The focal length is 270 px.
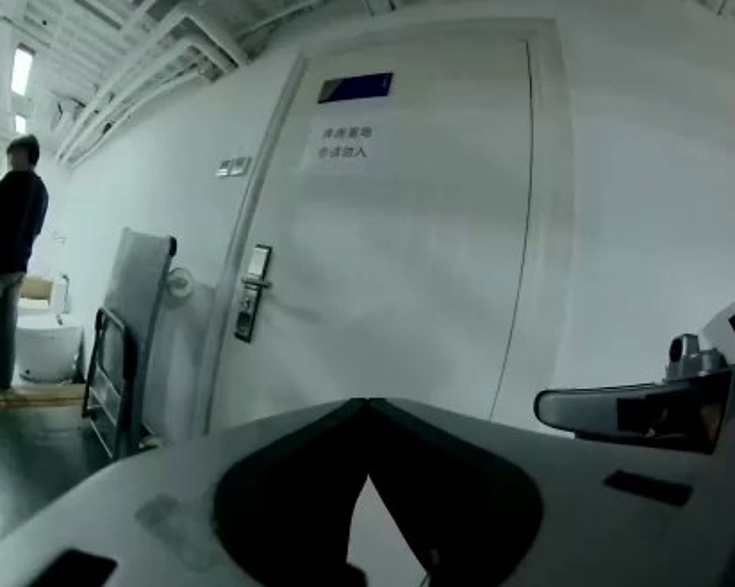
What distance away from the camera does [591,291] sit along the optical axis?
528 mm

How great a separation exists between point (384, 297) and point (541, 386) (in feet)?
1.44

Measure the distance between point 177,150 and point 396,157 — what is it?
145.5 cm

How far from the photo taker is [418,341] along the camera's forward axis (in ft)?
2.19

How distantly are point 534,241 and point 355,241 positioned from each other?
0.47 metres

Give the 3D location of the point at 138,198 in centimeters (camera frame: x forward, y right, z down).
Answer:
(143.8, -158.0, -62.2)

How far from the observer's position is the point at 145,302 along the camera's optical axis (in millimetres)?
876

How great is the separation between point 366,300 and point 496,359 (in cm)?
35.8

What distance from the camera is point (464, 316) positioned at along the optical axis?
2.081ft

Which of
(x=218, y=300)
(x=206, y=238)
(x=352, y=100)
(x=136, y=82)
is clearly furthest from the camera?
(x=136, y=82)

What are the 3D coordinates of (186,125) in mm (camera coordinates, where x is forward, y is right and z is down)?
(1318, -1154, -1049)

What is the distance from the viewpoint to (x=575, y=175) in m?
0.56

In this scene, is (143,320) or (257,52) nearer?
(143,320)

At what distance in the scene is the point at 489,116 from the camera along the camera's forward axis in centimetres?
64.8

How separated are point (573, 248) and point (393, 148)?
56.5 centimetres

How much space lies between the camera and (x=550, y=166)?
582 millimetres

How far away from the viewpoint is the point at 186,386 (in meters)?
1.00

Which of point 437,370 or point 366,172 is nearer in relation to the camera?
point 437,370

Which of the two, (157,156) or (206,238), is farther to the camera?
(157,156)

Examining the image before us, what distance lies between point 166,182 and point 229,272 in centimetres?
95.4

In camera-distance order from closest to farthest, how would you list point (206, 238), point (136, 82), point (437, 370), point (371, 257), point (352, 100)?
1. point (437, 370)
2. point (371, 257)
3. point (352, 100)
4. point (206, 238)
5. point (136, 82)

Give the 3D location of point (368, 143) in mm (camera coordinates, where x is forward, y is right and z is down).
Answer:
(772, 5, -471)

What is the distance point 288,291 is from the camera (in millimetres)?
818
